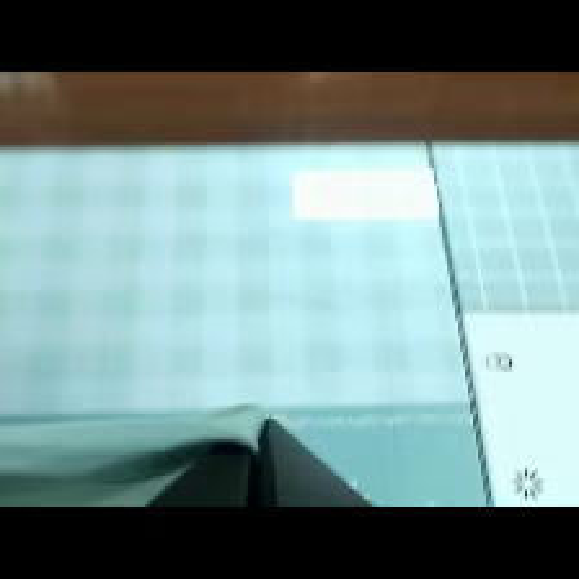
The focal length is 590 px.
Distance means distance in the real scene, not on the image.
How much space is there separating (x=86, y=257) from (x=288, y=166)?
0.853 feet

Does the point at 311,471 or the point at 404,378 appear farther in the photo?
the point at 404,378

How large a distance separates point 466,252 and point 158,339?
34.7 centimetres

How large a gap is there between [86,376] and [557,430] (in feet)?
1.518

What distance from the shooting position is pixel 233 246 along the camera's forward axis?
2.198 feet

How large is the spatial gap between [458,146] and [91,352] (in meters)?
0.489

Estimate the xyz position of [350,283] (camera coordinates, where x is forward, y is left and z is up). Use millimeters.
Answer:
(651, -109, 43)

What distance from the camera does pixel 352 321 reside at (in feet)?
2.074

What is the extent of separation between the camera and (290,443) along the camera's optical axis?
0.556 feet

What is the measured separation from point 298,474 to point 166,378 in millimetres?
470

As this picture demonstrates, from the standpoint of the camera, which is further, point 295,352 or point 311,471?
point 295,352

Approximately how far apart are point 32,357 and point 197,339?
0.564ft

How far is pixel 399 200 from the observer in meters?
0.692

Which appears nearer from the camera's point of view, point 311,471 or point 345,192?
point 311,471

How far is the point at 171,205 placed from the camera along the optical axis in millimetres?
689

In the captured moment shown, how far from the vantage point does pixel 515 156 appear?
0.704 meters

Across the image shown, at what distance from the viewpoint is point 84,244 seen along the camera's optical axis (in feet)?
2.188

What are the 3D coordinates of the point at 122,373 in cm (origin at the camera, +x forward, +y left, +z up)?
(61.1, 13.2, -5.3)

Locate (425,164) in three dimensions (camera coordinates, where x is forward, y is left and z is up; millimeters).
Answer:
(711, -209, 190)

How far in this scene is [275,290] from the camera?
649 millimetres

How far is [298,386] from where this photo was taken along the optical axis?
603 mm
